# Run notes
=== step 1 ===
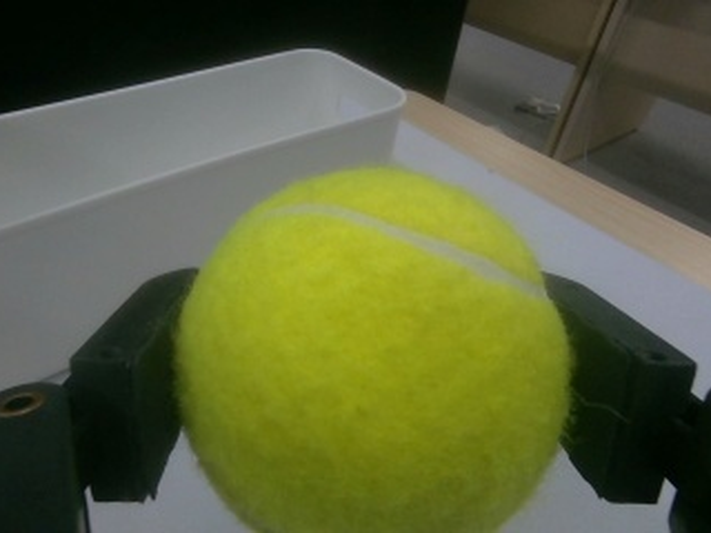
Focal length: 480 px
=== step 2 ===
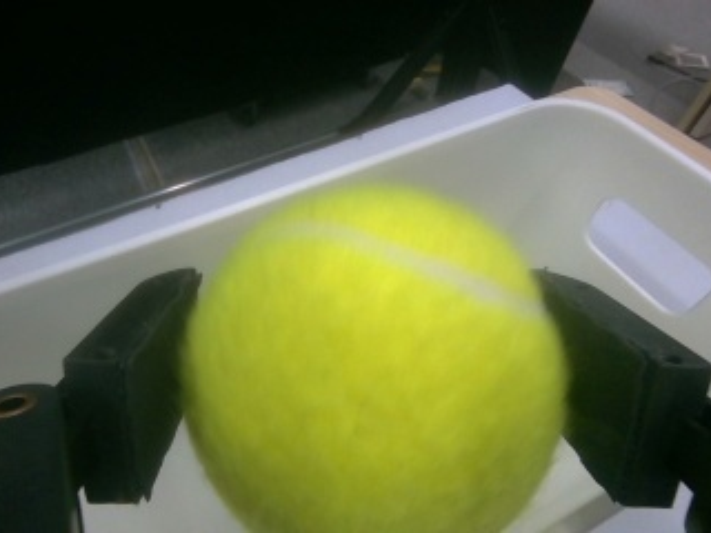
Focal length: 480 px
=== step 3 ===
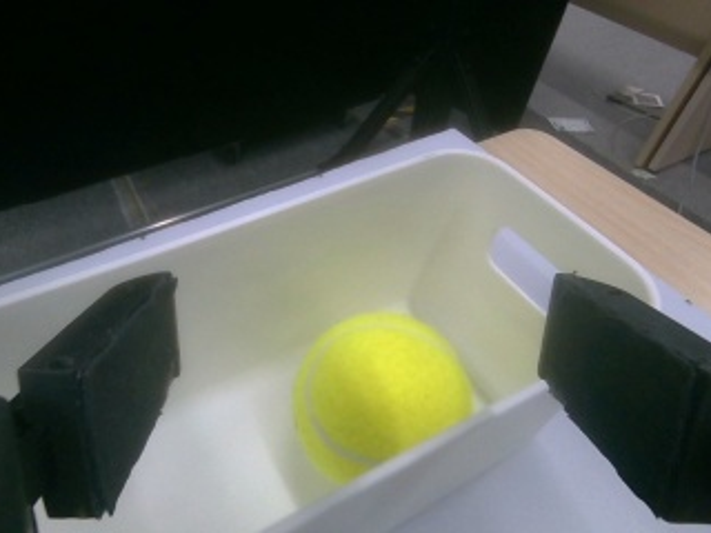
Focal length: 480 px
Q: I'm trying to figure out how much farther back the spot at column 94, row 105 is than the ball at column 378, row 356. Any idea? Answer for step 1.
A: 18.5 cm.
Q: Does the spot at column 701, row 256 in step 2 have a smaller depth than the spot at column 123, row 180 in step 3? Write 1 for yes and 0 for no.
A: 1
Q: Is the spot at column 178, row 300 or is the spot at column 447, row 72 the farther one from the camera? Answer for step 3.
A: The spot at column 447, row 72.
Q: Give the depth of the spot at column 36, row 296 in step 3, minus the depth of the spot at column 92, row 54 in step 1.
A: -87.7 cm.
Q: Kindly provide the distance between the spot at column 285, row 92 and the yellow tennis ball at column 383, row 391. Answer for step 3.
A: 117.3 cm.
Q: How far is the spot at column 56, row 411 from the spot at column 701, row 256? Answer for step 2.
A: 16.5 cm.
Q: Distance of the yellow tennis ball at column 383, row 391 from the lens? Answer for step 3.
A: 17.6 cm.
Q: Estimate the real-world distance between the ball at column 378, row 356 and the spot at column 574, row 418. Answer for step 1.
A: 4.1 cm.
